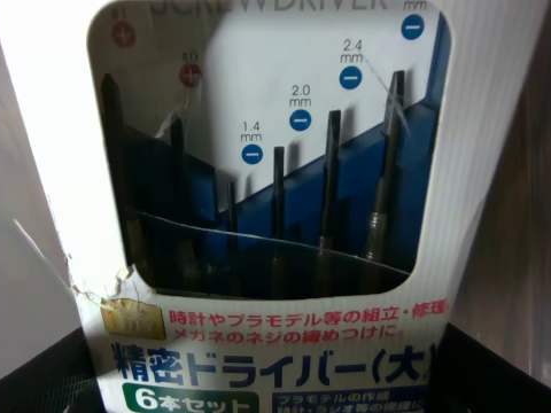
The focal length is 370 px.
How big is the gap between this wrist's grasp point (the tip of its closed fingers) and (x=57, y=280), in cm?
13.8

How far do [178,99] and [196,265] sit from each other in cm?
3.1

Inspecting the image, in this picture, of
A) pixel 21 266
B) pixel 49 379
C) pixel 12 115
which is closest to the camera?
pixel 49 379

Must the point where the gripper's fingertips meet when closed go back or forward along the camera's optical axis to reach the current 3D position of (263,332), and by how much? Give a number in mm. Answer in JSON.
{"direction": "back", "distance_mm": 26}

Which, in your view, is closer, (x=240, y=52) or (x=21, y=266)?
(x=240, y=52)

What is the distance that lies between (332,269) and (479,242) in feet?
0.371

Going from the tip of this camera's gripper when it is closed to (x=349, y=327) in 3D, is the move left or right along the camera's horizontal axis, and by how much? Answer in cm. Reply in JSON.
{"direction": "right", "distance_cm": 1.7}

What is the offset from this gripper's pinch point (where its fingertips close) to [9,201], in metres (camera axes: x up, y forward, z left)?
(0.037, 0.074, 0.121)

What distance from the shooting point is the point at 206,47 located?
65 mm

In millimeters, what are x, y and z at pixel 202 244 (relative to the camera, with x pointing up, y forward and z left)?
(-7, 70, 14)

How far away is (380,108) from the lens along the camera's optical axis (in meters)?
0.069

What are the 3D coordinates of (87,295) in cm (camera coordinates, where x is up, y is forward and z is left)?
(-1.6, 6.7, 3.5)

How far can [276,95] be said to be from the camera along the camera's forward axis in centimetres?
6.9

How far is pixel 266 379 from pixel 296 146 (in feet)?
0.152

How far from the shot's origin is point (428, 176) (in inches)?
2.42

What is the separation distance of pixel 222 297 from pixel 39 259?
156 millimetres

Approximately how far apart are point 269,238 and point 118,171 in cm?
3.0

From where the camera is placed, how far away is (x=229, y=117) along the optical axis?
0.069 m

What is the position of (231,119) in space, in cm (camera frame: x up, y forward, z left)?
(1.6, 7.0, 0.8)

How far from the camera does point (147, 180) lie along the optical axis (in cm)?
6.8

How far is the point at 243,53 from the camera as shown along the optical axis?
0.066 metres

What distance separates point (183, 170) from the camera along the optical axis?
71 mm

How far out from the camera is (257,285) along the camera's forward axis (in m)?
0.069

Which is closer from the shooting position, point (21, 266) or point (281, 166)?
point (281, 166)

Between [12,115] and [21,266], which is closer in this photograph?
[12,115]

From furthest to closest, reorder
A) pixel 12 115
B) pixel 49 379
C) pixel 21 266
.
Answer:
1. pixel 21 266
2. pixel 12 115
3. pixel 49 379

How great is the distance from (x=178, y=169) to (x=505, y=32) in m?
0.056
